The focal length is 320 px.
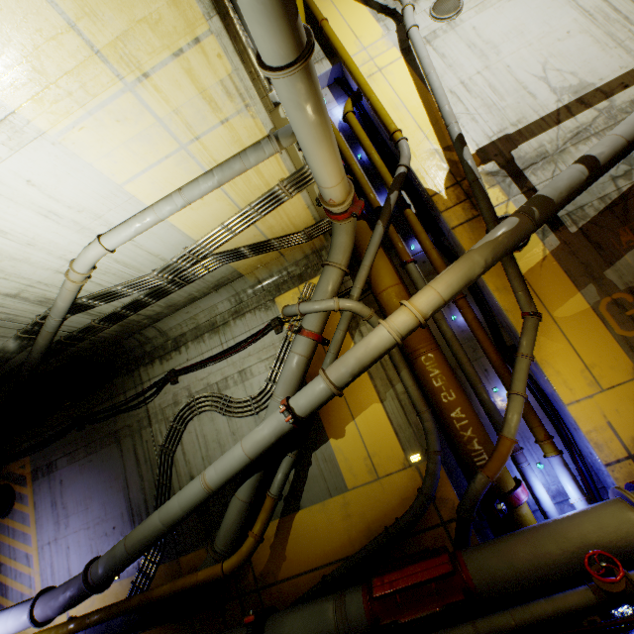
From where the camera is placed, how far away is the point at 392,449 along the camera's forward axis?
6.28m

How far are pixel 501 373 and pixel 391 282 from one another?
2766mm

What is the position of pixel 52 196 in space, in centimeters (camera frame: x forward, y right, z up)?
(411, -342, 156)

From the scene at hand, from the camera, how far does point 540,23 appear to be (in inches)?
295

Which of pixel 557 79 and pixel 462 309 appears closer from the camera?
pixel 462 309

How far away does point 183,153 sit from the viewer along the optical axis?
426 centimetres

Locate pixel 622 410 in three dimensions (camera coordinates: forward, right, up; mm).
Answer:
(5449, 5253, -1609)

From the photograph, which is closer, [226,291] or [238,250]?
[238,250]

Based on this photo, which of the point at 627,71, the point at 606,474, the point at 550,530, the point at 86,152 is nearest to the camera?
the point at 86,152

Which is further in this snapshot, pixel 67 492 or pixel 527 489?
pixel 67 492

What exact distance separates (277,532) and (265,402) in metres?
2.60

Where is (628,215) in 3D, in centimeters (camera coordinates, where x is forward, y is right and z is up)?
(609, 599, 195)

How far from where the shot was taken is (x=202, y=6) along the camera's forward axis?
3.02m

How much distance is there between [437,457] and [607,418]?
9.69 ft

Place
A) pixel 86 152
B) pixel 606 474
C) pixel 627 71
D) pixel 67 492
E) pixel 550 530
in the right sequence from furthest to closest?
pixel 67 492 > pixel 627 71 > pixel 606 474 > pixel 550 530 > pixel 86 152

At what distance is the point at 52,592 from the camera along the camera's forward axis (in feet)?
20.7

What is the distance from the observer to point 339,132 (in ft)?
29.1

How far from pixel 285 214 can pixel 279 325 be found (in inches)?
101

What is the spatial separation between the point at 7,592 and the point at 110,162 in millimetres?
10915

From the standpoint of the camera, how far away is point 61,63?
9.85 feet

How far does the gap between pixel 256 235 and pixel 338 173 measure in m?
2.23

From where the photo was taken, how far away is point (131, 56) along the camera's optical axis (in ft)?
10.3

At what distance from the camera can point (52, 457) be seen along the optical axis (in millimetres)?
8469
